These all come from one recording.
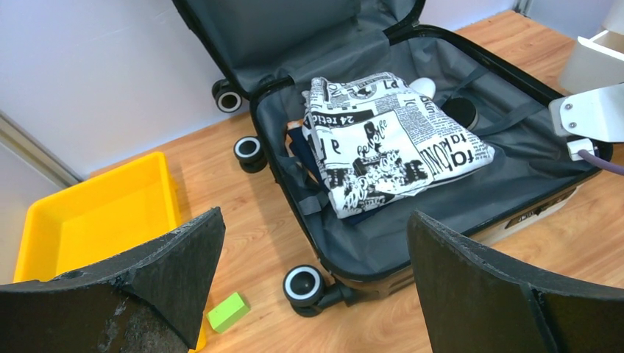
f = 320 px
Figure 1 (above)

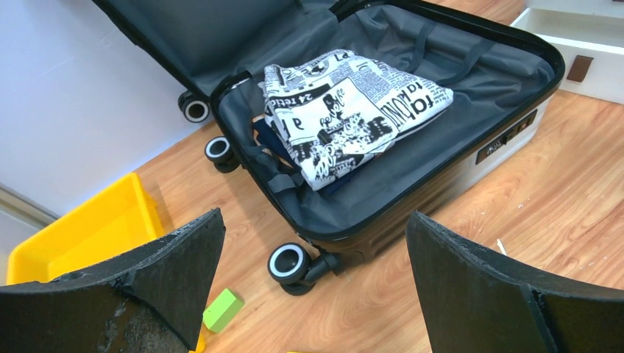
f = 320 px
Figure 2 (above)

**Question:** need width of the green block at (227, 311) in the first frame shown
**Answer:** about 1.3 in

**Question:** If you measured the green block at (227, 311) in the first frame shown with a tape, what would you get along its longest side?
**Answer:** about 2.2 in

